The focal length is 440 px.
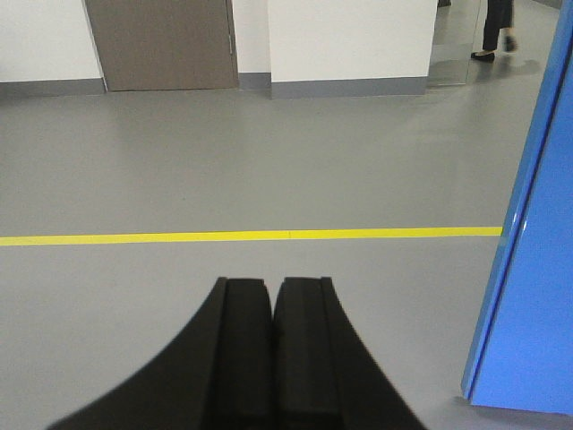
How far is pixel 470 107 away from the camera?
8.178ft

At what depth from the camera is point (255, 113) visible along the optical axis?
2.61m

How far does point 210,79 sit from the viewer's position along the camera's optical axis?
3.01 meters

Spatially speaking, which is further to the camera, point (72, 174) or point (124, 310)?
point (72, 174)

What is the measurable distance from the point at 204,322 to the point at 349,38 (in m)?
2.70

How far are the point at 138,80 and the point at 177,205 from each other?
5.210 feet

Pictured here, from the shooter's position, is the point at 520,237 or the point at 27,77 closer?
the point at 520,237

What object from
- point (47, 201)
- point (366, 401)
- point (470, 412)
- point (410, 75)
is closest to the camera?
point (366, 401)

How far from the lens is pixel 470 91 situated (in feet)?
8.86

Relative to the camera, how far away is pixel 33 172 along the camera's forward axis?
2.12 m

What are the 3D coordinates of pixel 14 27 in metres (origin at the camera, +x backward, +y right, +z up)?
(-2.872, -1.697, 1.092)

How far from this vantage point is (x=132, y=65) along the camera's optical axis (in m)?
2.99

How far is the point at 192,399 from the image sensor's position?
0.08 metres

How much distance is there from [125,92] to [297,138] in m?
1.46

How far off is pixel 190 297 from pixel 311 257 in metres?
0.41

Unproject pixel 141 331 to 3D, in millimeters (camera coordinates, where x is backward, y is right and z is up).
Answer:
(-1249, -379, -384)

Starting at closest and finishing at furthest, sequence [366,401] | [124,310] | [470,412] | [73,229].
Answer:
[366,401] < [470,412] < [124,310] < [73,229]

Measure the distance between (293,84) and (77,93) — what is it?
5.026 ft

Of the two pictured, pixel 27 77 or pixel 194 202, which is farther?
pixel 27 77

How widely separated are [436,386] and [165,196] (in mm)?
1257

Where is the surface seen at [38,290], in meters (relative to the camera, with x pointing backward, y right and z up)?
(-1.417, -0.758, -0.304)

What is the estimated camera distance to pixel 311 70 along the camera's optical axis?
2695 mm

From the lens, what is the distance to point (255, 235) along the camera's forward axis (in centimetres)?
160.6
